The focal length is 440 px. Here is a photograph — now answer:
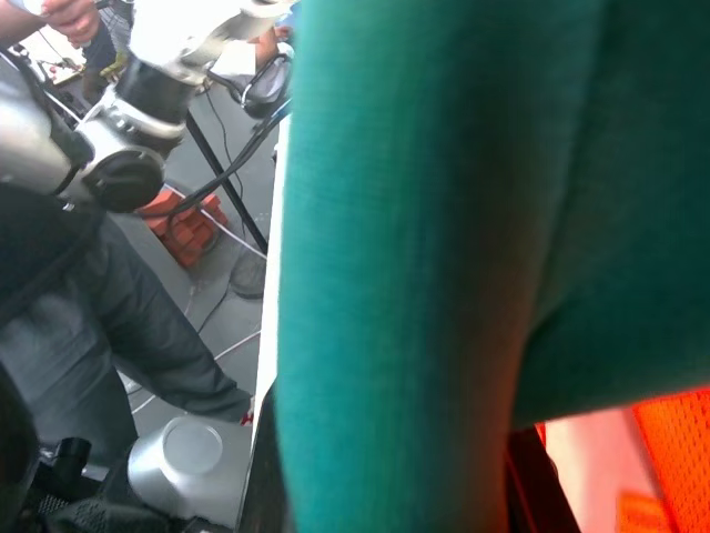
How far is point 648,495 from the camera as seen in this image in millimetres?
193

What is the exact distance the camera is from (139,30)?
0.30 meters

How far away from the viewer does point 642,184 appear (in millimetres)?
60

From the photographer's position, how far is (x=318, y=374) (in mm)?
57

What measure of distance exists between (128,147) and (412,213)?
33.9 cm

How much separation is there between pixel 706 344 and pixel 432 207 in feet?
0.15

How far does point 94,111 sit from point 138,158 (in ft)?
0.16

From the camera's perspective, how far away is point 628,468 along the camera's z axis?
0.20 metres

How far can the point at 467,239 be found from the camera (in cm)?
5.4

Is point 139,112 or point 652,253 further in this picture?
point 139,112

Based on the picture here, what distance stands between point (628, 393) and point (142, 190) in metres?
0.36

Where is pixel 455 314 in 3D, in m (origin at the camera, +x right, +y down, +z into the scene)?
(0.013, 0.006, 0.055)

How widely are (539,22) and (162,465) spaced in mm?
389

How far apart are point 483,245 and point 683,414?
213 millimetres

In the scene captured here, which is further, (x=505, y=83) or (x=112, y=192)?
(x=112, y=192)

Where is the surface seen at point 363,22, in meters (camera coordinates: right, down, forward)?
(0.002, -0.030, 0.053)

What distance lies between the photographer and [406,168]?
0.05m

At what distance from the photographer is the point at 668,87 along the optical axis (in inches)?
2.20

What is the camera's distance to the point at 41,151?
0.981 ft

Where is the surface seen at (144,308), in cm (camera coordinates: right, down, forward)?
(-38.8, 7.9, 82.7)

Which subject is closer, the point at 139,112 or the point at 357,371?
the point at 357,371
